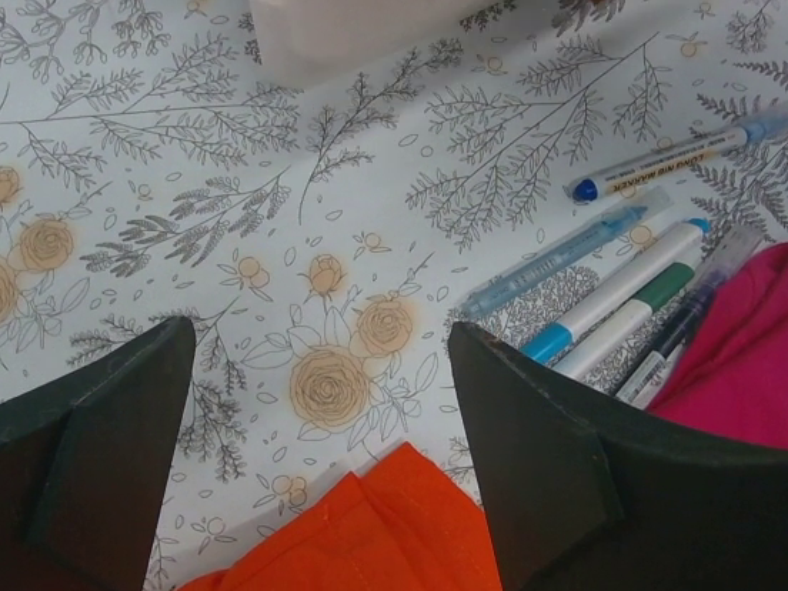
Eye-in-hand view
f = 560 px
How far forward, along the gripper's axis, is the magenta cloth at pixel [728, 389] from the tips of the jaws? Report lengths in centimeters. Approx. 4.1 centimetres.
Please say if the magenta cloth is on the left or right of the tool. Right.
